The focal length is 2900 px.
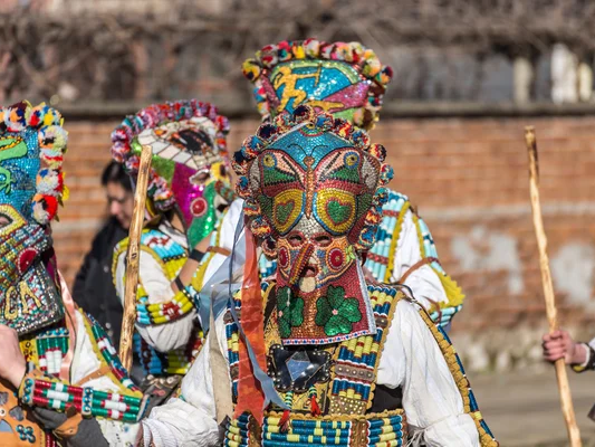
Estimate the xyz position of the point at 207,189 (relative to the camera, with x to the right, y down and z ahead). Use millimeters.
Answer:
(-399, -150, 12791)

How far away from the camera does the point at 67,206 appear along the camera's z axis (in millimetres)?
20928

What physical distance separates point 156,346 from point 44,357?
249cm

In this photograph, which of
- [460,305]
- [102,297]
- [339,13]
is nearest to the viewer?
[460,305]

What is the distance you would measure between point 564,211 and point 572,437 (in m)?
13.5

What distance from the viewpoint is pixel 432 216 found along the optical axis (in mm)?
23887

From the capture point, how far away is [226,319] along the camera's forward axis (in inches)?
352

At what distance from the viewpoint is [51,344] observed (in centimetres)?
978

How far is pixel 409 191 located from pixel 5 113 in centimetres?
1372

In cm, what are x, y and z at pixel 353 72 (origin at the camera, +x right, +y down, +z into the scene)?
(23, -63, 1205)

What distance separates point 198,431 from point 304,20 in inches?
554

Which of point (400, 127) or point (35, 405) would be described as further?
point (400, 127)

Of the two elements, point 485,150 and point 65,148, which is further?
point 485,150

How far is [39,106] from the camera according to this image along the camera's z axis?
33.2ft

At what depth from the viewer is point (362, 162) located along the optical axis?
8.70 meters

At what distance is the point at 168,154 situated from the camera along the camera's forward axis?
12877 mm

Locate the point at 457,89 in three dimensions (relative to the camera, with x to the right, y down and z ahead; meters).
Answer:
(1.34, -1.12, 24.37)

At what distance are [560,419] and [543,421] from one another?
25 cm

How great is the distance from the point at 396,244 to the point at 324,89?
0.75 metres

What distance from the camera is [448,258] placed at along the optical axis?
2385 cm

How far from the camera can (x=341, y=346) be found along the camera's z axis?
28.2 feet

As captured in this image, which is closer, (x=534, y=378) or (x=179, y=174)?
(x=179, y=174)

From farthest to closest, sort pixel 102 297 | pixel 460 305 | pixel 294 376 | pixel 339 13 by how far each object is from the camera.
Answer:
pixel 339 13 → pixel 102 297 → pixel 460 305 → pixel 294 376
